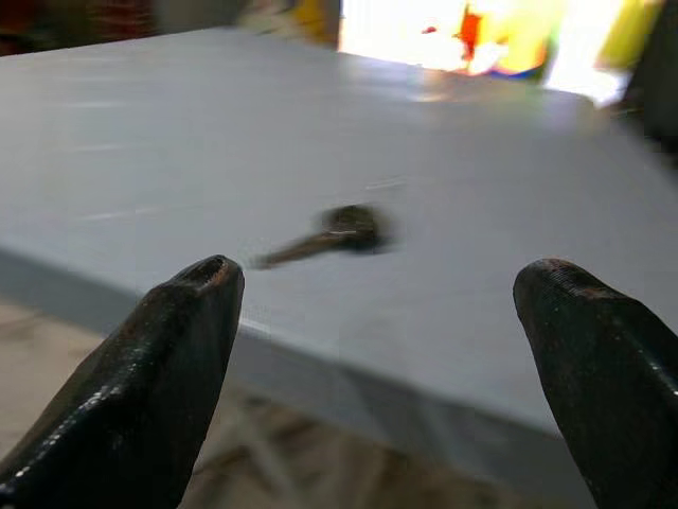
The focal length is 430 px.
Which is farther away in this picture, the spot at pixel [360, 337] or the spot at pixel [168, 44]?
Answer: The spot at pixel [168, 44].
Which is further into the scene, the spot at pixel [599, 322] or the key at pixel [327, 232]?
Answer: The key at pixel [327, 232].
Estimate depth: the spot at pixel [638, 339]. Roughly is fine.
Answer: ~7 cm.
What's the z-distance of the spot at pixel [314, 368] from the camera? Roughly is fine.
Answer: ~16 cm.
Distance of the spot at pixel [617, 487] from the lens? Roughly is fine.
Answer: ~7 cm.
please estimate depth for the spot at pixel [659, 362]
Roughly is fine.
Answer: ~6 cm.
